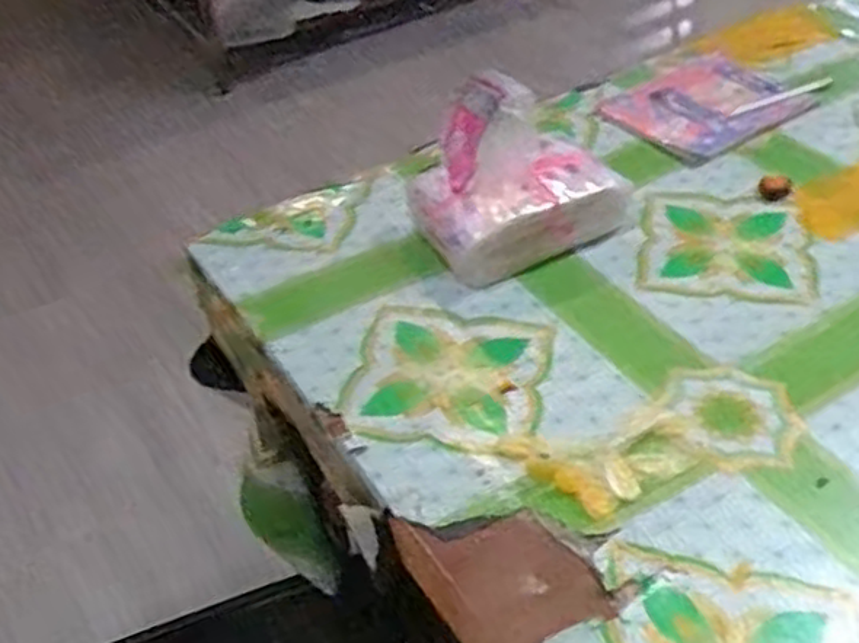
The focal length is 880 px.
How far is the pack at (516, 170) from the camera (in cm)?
77.2
